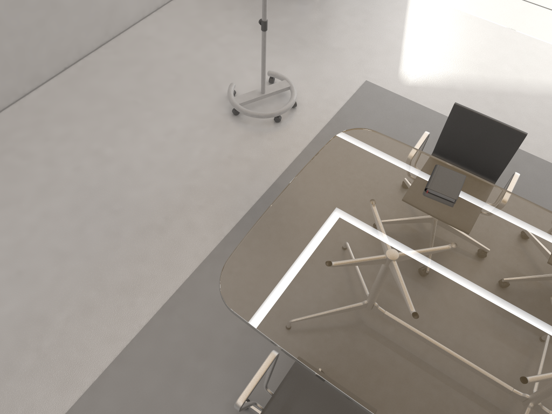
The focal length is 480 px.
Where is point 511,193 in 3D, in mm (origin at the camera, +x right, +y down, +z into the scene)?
(1203, -68, 2444)

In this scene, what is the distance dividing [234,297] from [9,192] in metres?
2.06

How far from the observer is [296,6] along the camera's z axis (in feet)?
15.3

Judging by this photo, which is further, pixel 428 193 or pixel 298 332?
pixel 428 193

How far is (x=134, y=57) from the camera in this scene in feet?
13.5

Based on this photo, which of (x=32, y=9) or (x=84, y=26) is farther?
(x=84, y=26)

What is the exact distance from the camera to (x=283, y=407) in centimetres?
208

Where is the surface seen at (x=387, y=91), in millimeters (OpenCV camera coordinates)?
(923, -954, 3964)

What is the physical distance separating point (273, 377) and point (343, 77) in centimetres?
257

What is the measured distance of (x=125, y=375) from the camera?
2.54m

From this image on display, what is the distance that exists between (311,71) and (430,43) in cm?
121

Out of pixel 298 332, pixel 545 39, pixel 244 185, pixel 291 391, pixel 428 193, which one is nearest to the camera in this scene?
pixel 298 332

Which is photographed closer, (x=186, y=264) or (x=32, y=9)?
(x=186, y=264)

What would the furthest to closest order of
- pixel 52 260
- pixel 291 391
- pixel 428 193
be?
pixel 52 260
pixel 428 193
pixel 291 391

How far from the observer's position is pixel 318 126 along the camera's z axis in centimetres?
370

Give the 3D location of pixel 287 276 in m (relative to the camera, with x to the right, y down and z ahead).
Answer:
(0.05, 0.31, 2.12)

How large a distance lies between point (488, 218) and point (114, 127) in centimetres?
269

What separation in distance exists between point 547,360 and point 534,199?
1720mm

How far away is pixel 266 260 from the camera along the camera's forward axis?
2166 mm

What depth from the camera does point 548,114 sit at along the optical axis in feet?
12.7

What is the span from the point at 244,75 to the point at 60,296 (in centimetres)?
227

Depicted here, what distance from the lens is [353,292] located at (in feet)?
6.84

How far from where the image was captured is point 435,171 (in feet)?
8.11
